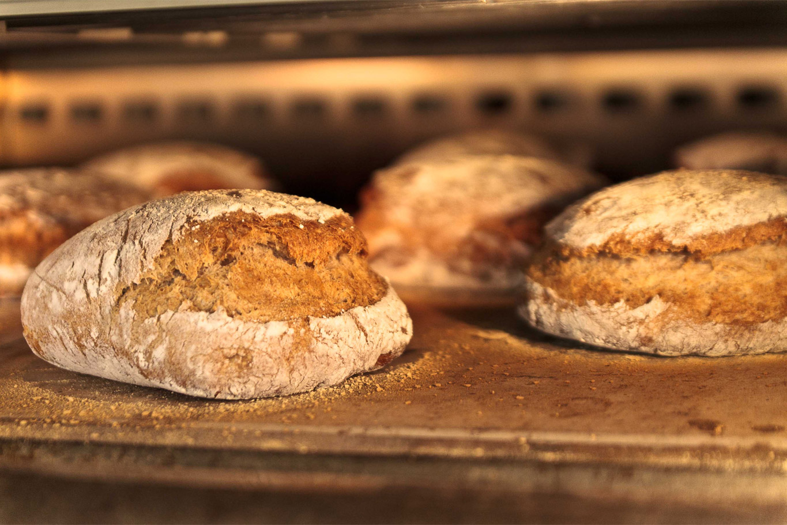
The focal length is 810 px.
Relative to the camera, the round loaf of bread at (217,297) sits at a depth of 43.6 cm.
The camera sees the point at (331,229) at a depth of 48.2 cm.
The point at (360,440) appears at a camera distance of 37.4 cm.
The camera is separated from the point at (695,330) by 48.5 cm.
